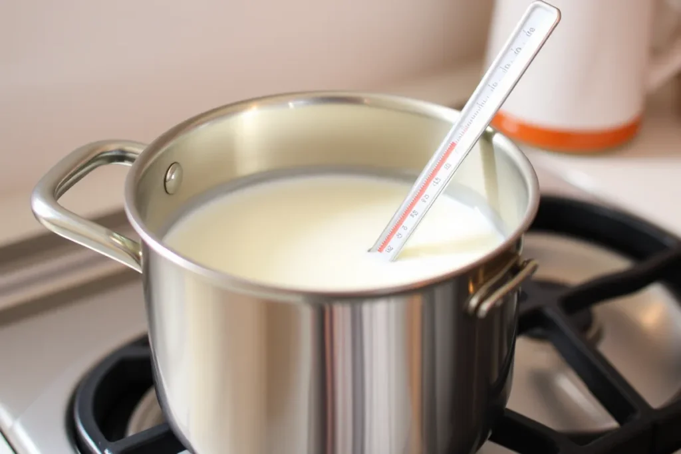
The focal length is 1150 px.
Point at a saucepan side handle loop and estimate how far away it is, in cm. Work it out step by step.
Position in the image: (76, 222)
Opposite edges: (76, 149), (96, 250)
Span in the image = √((96 − 76)² + (250 − 149)²) = 103 px
Physical span ≈ 4.5 cm
Depth = focal length × physical span / span in the image = 1150 × 4.5 / 103 = 50.2 cm
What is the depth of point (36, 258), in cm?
65.4
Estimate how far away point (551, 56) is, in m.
0.722
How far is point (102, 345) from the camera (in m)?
0.605
